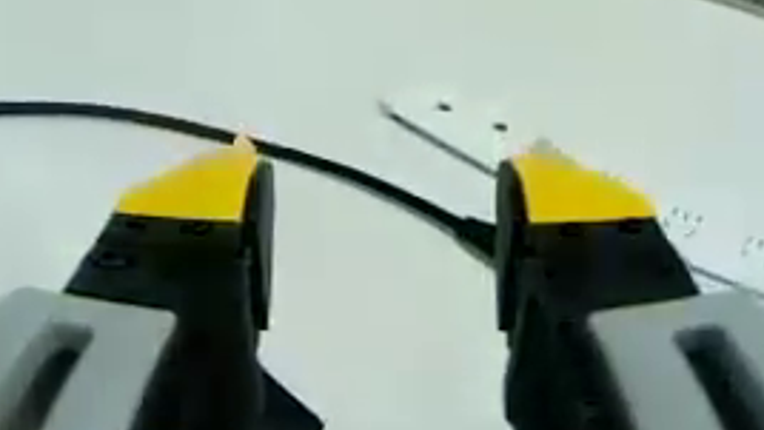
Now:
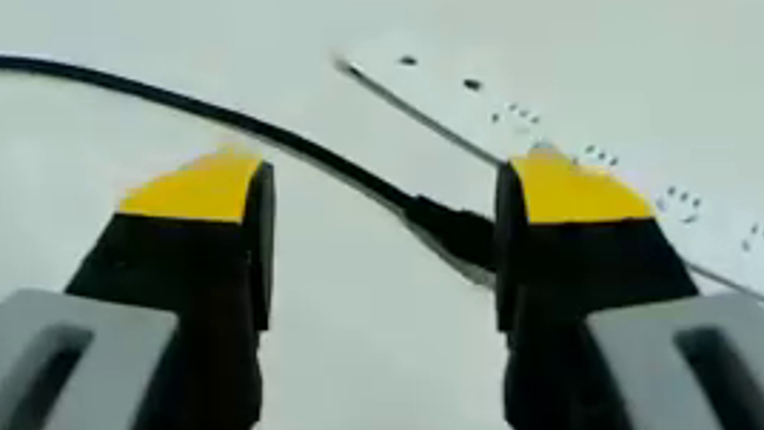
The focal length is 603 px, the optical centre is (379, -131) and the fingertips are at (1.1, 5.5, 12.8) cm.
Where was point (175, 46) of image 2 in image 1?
[209, 89]
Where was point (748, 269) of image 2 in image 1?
[745, 272]
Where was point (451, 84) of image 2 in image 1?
[481, 127]
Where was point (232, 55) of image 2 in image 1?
[264, 96]
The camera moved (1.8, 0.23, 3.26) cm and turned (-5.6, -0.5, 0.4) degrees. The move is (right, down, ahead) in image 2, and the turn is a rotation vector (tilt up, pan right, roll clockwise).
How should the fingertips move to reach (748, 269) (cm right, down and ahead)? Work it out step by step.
Match in image 1: (745, 272)
Lens distortion: too large to triangulate
Depth by eye ≈ 15.7 cm
Right of the camera ≈ 13.8 cm
Down from the camera ≈ 15.0 cm
From the fingertips = (right, down, depth) - fingertips = (13.8, 15.0, 15.7) - (1.1, 5.5, 12.8) = (12.7, 9.5, 2.9) cm
Between the fingers? no
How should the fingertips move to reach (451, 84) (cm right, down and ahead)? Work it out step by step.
Match in image 1: (481, 127)
Lens distortion: too large to triangulate
Depth by eye ≈ 27.4 cm
Right of the camera ≈ 3.4 cm
Down from the camera ≈ 10.3 cm
From the fingertips = (right, down, depth) - fingertips = (3.4, 10.3, 27.4) - (1.1, 5.5, 12.8) = (2.3, 4.8, 14.6) cm
Between the fingers? no
